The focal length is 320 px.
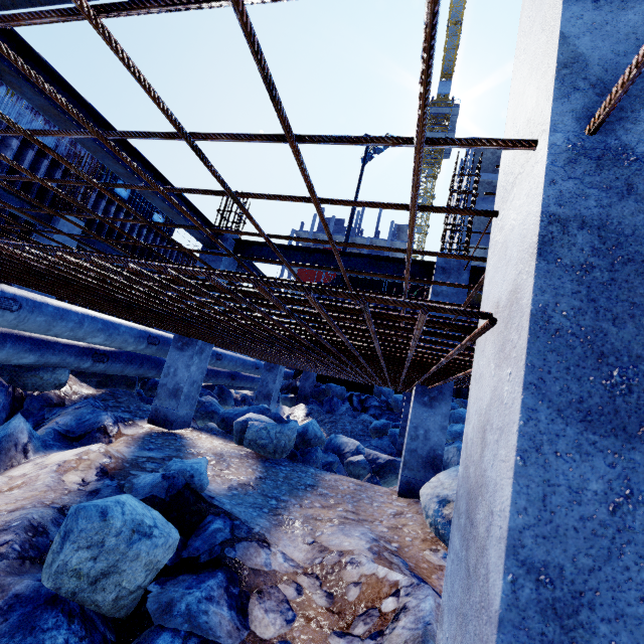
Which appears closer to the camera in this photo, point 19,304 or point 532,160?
point 532,160

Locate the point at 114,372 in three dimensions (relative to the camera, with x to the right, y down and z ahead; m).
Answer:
(-5.21, 1.27, 8.07)

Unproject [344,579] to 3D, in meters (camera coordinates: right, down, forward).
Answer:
(0.19, 2.12, 2.66)

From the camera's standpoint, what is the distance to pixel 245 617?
221 cm

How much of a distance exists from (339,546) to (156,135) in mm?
3462

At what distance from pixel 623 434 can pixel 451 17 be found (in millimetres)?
64522

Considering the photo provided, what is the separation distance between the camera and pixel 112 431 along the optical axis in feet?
18.9

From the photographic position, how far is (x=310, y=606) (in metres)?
2.41

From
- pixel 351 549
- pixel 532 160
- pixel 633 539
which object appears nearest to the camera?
pixel 633 539

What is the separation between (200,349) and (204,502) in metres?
4.07

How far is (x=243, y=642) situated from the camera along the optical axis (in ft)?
6.70

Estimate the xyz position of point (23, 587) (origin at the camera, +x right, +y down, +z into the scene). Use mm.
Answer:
(-1674, 1488, 1807)

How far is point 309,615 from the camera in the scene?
2320mm

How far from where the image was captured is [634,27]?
0.94m

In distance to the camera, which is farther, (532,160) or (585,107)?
(532,160)

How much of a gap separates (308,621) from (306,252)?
592cm

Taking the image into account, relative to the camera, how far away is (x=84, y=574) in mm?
1778

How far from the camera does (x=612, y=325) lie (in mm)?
778

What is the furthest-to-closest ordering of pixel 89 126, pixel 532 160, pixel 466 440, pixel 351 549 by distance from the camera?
pixel 351 549
pixel 89 126
pixel 466 440
pixel 532 160

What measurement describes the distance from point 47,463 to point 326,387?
42.8ft

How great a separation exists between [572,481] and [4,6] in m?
4.63

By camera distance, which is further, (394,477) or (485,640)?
(394,477)

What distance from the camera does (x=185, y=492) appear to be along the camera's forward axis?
3.22m
